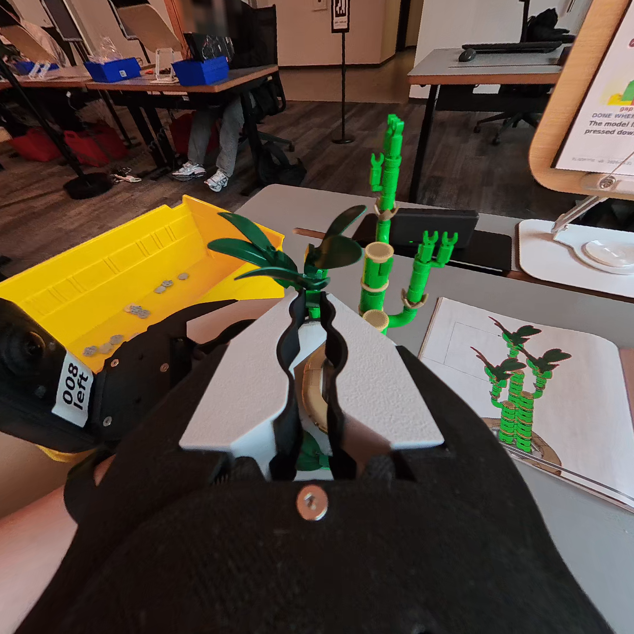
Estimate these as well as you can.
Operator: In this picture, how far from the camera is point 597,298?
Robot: Maybe 35.4 cm.
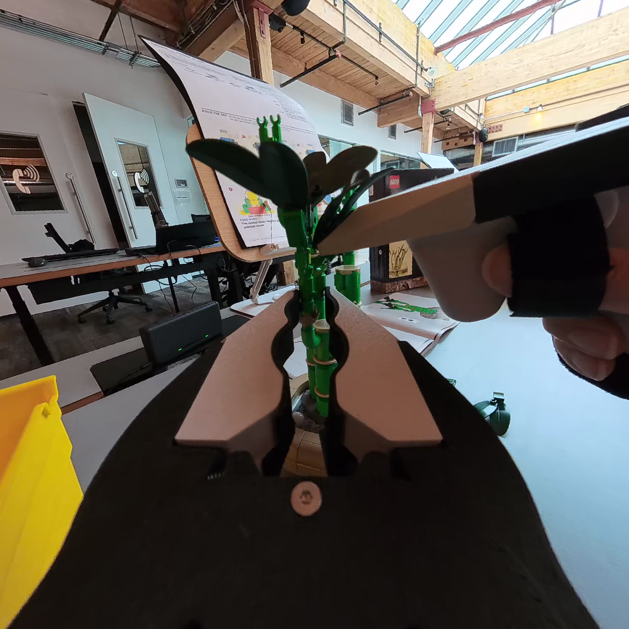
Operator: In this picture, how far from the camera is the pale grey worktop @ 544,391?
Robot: Maybe 27.3 cm.
